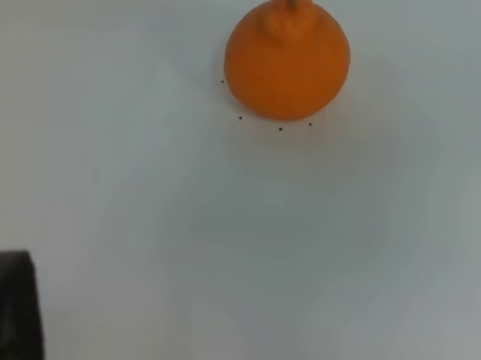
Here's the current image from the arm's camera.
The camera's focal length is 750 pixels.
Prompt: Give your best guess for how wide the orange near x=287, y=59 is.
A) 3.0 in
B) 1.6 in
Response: A)

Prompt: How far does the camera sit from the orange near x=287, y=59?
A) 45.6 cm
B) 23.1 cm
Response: A)

